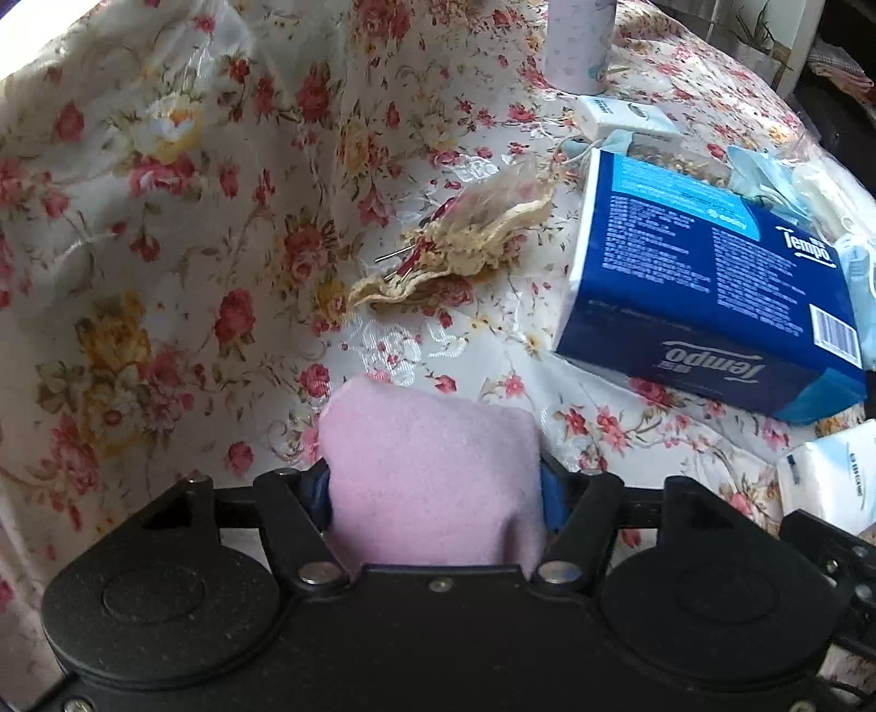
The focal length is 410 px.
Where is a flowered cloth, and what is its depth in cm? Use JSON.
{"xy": [208, 166], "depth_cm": 12.1}
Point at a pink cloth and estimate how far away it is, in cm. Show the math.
Pixel: (433, 480)
Edge pixels: (331, 475), (539, 476)
Apparent span = sqrt((539 - 331)^2 + (476 - 475)^2) = 208 px
True span: about 6.1 cm
Depth = focal length * true span / apparent span = 410 * 6.1 / 208 = 12.0 cm
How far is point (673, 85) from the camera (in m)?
0.30
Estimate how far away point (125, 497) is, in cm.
10.5
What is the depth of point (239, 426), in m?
0.16
